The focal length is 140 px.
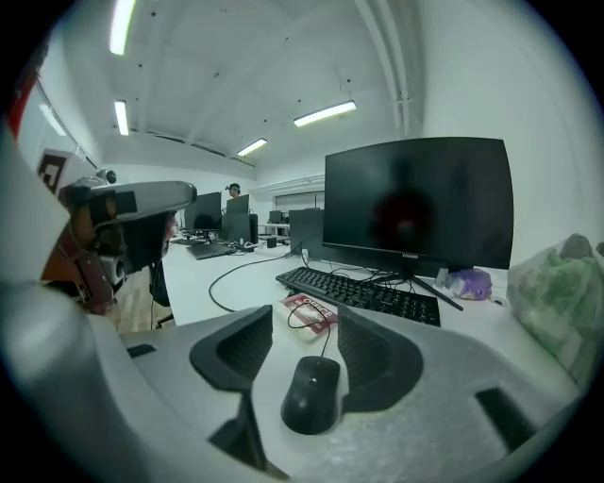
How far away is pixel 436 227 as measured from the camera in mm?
314

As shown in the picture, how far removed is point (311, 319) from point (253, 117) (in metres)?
4.277

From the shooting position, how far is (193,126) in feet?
8.774

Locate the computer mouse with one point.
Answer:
(311,395)

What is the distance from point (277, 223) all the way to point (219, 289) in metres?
4.984

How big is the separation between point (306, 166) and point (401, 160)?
4.229m

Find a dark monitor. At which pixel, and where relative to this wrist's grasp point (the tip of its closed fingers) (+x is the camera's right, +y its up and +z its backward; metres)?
(415, 203), offset (0.333, 0.153, -0.239)

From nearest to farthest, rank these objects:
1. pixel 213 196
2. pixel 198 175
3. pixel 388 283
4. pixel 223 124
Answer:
pixel 388 283
pixel 213 196
pixel 223 124
pixel 198 175

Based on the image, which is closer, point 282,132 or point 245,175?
point 282,132

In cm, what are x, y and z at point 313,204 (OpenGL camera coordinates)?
(33.7, 115.0, -482.2)

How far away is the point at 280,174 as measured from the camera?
15.597 ft

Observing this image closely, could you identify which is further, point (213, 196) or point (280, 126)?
point (280, 126)

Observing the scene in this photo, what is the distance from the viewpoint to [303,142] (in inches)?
157.29

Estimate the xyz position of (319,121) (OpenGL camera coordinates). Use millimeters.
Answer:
(383, 2897, -2942)

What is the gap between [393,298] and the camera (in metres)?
0.293

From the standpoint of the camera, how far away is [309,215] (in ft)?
2.273

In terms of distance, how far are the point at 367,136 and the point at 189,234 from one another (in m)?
4.034

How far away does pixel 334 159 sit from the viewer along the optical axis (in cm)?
49.6

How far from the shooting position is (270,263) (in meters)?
0.678
